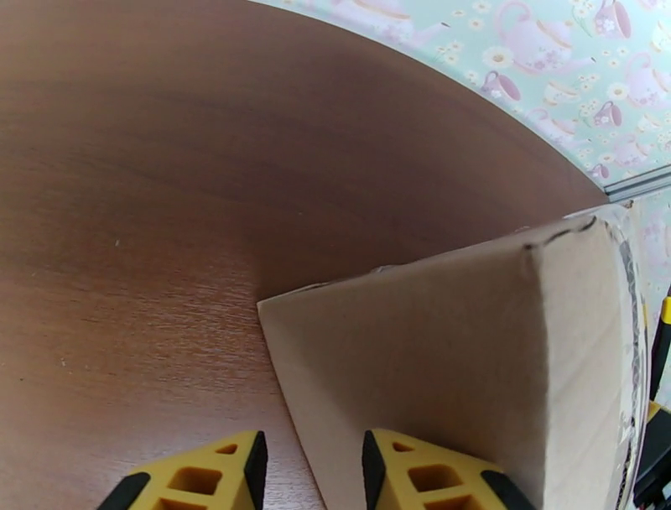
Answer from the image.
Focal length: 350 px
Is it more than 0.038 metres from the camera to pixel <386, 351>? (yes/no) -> yes
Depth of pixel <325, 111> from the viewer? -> The depth is 0.238 metres.
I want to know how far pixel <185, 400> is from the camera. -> About 0.176 metres from the camera.
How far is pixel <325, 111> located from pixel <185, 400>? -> 0.210 metres
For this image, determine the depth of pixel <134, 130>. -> Somewhere near 0.184 metres.
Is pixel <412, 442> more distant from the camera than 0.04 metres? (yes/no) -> yes
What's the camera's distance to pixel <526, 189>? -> Depth: 0.327 metres.
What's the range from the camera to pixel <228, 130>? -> It's roughly 0.208 metres from the lens.
